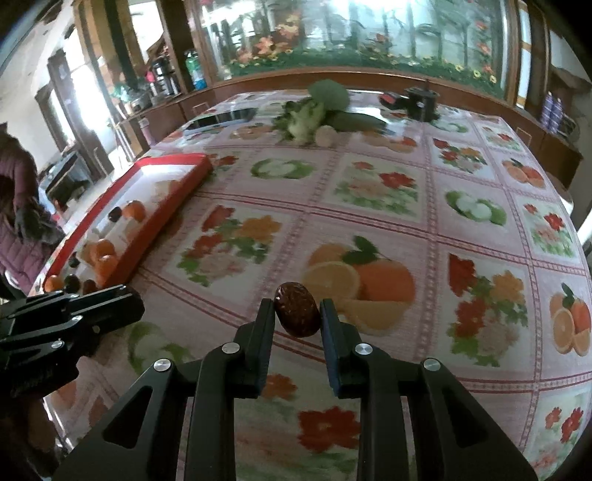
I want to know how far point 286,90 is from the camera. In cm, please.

Point 286,90 sits 52 cm from the camera.

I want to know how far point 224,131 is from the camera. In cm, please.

Point 224,131 sits 40 cm from the camera.

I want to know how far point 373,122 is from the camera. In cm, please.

Point 373,122 sits 32 cm from the camera.

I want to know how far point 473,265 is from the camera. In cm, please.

Point 473,265 sits 15 cm from the camera.

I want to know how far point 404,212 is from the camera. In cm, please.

Point 404,212 sits 20 cm from the camera.

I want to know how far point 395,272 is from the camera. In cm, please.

Point 395,272 sits 16 cm from the camera.

